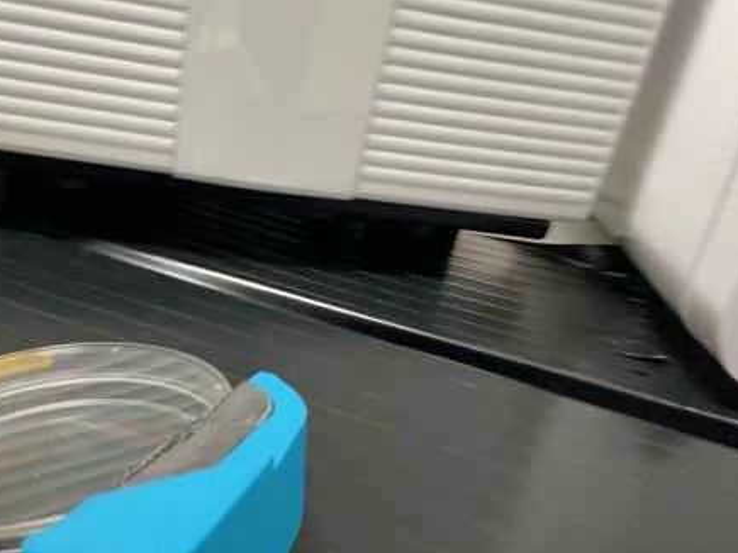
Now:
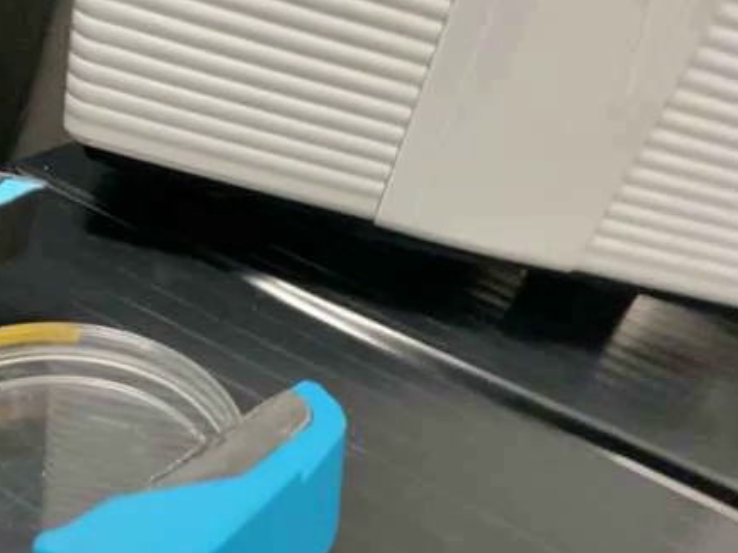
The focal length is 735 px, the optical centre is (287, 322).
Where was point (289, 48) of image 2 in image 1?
[64, 28]
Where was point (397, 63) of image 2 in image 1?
[158, 31]
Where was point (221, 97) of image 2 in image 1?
[16, 78]
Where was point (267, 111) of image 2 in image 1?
[58, 86]
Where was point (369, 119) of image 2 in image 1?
[146, 83]
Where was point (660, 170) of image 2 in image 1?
[403, 100]
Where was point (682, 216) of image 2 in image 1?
[433, 139]
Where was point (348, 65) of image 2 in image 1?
[118, 37]
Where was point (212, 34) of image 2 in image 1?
out of view
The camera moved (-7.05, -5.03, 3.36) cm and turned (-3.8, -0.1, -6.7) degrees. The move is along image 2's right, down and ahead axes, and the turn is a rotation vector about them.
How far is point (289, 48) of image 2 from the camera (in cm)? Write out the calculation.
Same point in image 1: (64, 28)
Lens distortion: small
Corrected for the turn = (64, 28) rotated by (3.8, 0.1, 6.7) degrees = (98, -55)
Disparity in x = 98 − 289 = -191 px
Pixels from centre = 98 − 287 = -189 px
Depth = (focal length × move right − pixels from centre × move ahead) / disparity = (735 × (-7.05) − (-189) × 3.36) / (-191) = (-5181.75 − (-635.04)) / (-191) = -4546.71 / (-191) = 23.8 cm
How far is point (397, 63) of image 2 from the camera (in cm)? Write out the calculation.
Same point in image 1: (158, 31)
Lens distortion: small
Corrected for the turn = (158, 31) rotated by (3.8, 0.1, 6.7) degrees = (194, -40)
Disparity in x = 194 − 397 = -203 px
Pixels from centre = 194 − 287 = -93 px
Depth = (focal length × move right − pixels from centre × move ahead) / disparity = (735 × (-7.05) − (-93) × 3.36) / (-203) = (-5181.75 − (-312.48)) / (-203) = -4869.27 / (-203) = 24.0 cm
